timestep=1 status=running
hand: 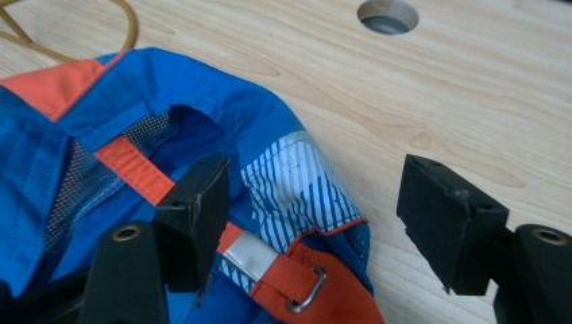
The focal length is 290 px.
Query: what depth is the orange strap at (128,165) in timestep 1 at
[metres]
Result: 0.135
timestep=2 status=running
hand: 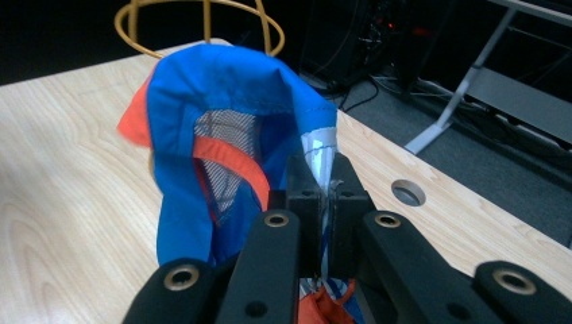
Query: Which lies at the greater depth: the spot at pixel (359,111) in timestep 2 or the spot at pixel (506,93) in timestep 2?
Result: spot at pixel (359,111) in timestep 2
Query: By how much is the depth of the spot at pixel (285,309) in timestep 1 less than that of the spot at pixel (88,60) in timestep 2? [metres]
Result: 1.011
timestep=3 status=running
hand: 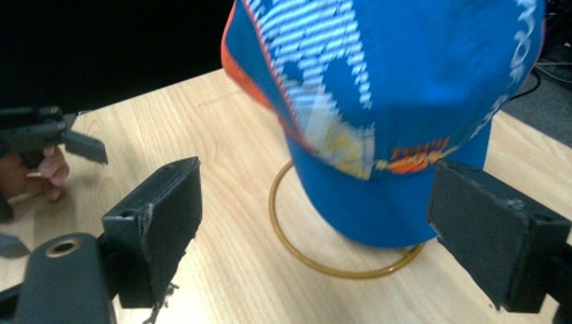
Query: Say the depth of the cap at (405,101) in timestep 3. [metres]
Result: 0.125
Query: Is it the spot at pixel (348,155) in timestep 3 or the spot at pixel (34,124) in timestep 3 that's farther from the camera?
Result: spot at pixel (34,124) in timestep 3
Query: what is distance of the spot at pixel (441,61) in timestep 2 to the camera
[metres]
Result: 1.829
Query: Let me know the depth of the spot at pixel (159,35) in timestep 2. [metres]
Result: 1.203
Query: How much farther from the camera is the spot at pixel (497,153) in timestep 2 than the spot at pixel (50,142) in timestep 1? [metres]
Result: 1.439
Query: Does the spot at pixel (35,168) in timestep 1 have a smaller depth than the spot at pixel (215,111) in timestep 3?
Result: yep
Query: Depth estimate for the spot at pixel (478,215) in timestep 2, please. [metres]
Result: 0.404
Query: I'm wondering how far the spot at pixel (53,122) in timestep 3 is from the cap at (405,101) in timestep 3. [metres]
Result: 0.308
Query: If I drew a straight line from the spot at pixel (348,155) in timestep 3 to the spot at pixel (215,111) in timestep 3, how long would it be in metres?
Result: 0.294
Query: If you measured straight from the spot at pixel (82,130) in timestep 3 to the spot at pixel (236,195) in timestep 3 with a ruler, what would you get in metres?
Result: 0.258
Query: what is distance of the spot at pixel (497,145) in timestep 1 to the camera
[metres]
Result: 0.176
